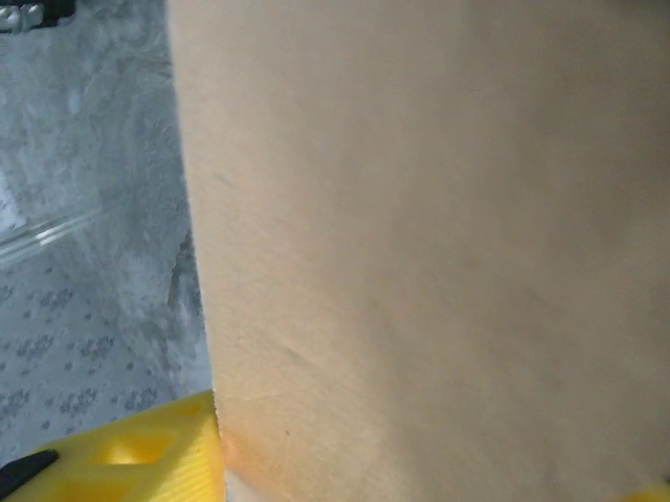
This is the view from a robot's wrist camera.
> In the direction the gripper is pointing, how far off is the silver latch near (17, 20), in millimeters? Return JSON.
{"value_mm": 168}
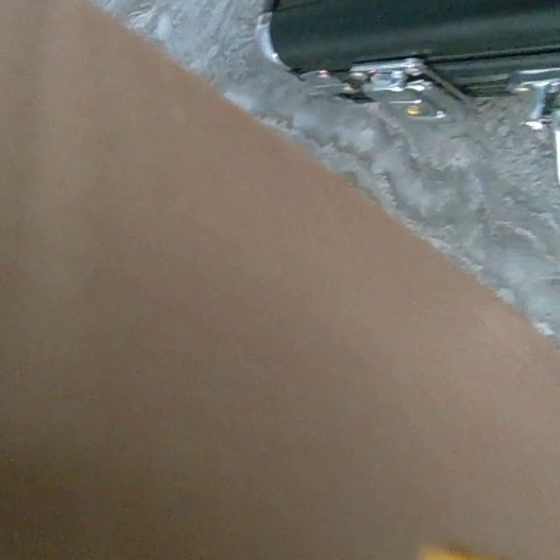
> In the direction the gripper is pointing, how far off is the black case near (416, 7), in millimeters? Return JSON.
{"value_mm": 99}
